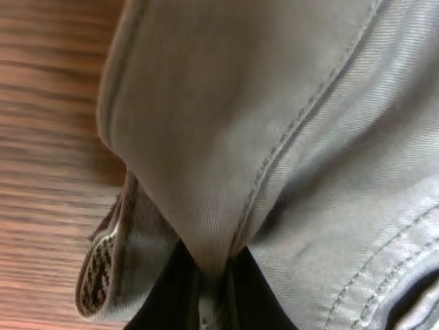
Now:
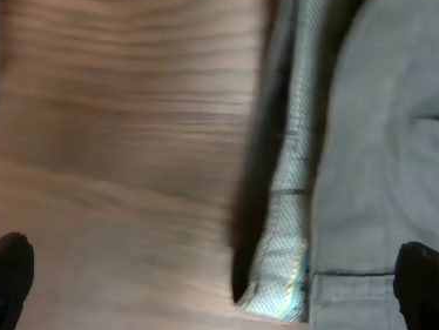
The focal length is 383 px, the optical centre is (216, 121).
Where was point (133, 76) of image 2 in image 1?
out of view
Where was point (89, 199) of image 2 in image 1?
out of view
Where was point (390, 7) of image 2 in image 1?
out of view
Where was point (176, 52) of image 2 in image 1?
out of view
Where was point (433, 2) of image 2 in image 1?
out of view
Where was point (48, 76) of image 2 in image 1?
out of view
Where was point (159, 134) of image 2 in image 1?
out of view
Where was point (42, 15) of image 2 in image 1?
out of view
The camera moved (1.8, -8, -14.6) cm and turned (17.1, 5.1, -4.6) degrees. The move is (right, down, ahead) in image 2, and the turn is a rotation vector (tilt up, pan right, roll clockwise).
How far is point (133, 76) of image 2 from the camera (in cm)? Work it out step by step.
In image 1: out of view, so can't triangulate
Estimated depth ~ 20.7 cm
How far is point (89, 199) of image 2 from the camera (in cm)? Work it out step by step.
In image 1: out of view, so can't triangulate
Estimated depth ~ 21.5 cm
